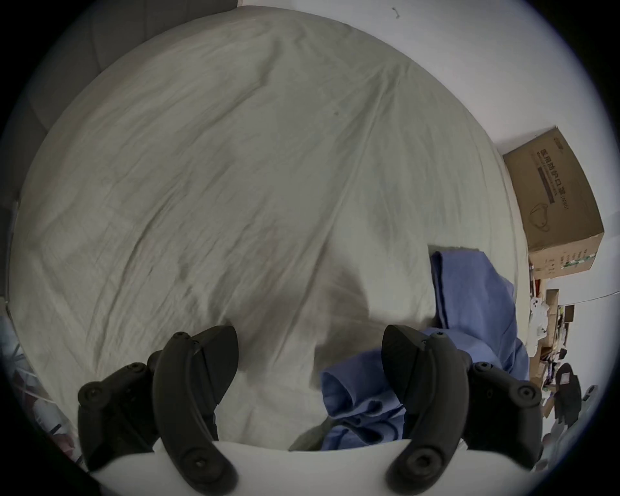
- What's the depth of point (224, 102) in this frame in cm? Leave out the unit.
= 11.0
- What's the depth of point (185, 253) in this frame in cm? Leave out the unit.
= 8.7
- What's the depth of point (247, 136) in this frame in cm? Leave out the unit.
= 11.0
